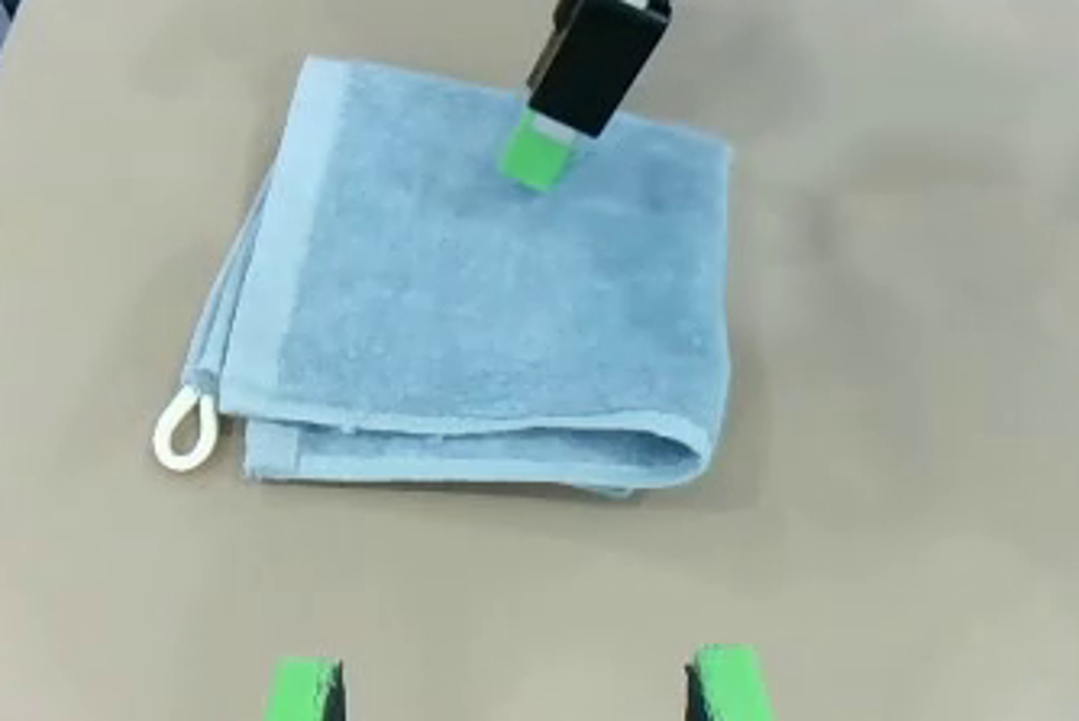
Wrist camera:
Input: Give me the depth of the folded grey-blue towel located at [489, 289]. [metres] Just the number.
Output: 0.449
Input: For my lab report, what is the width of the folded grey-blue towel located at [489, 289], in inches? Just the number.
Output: 7.7
